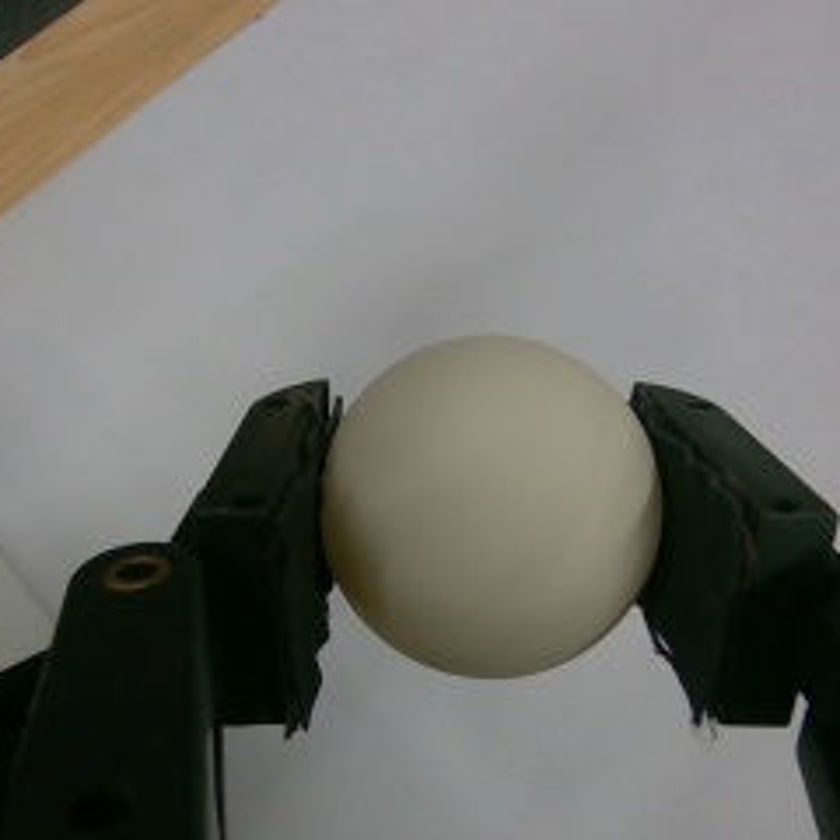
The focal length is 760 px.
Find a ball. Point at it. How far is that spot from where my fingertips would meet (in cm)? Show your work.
Where the fingertips would meet: pixel (474, 470), depth: about 11.4 cm
Ball: pixel (488, 484), depth: about 8.3 cm
Ahead = object depth - fingertip depth = 8.3 - 11.4 = -3.1 cm
Right of the fingertips: about -0.1 cm
Down from the fingertips: about 0.0 cm
Straight-line distance = sqrt(ahead^2 + right^2 + down^2) = sqrt((-3.1)^2 + (-0.1)^2 + 0.0^2) = 3.1 cm
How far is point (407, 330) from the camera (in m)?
0.279
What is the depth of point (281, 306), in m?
0.286
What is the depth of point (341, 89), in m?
0.320
